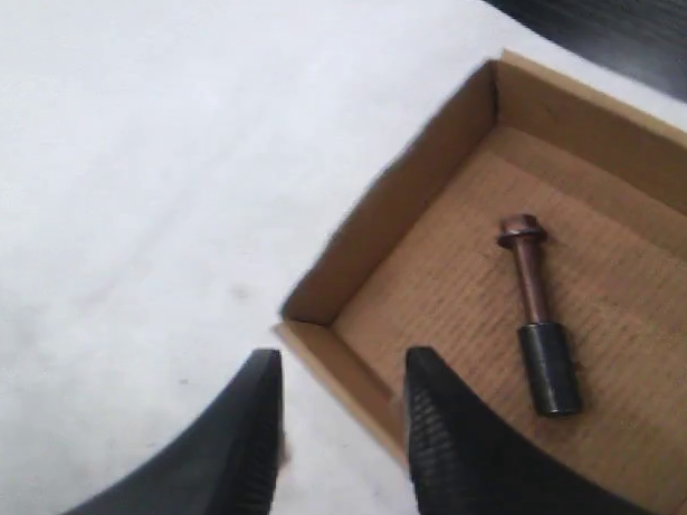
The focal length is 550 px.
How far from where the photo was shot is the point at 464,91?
0.230 metres

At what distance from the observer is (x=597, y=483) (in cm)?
21.0

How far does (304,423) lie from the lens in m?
0.255

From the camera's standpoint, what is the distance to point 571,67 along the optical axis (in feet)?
0.835

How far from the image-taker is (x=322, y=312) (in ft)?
0.827

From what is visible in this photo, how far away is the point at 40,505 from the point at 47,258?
0.137m

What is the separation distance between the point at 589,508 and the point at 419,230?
7.83 inches

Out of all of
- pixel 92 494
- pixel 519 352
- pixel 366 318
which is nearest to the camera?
pixel 519 352

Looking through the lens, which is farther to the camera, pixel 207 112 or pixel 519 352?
pixel 207 112

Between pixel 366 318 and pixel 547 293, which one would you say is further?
pixel 366 318

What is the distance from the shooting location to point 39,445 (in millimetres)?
300

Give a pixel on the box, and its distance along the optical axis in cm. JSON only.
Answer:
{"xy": [410, 172], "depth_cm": 23.9}

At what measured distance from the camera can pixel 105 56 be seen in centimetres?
36.7

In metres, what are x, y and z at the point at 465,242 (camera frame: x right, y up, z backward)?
(0.056, 0.007, -0.250)

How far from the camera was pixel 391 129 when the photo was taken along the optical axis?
0.278 metres

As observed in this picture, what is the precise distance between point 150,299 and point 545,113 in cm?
22.1

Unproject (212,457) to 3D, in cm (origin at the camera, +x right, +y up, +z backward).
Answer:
(-1.8, -2.7, -7.6)

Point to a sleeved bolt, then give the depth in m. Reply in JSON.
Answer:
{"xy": [533, 295], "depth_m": 0.226}

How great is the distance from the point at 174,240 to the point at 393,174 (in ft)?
0.458
